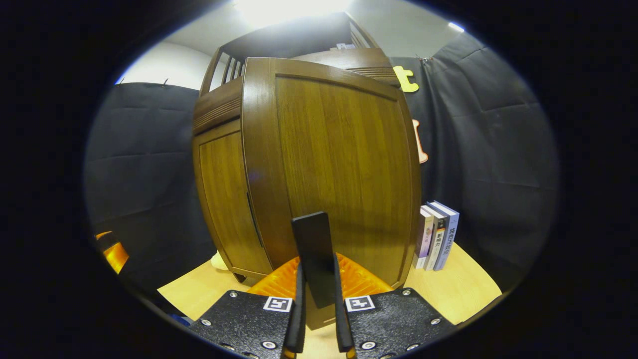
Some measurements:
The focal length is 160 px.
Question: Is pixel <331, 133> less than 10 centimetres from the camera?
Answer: No.

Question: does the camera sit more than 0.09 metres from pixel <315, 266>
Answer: Yes.

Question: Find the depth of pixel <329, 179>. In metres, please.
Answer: Maybe 0.18 metres.

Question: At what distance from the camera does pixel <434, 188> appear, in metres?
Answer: That's 0.84 metres.

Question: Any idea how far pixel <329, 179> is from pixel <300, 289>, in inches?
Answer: Best guess: 5 inches.

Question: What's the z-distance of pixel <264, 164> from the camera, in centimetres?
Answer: About 14 centimetres.

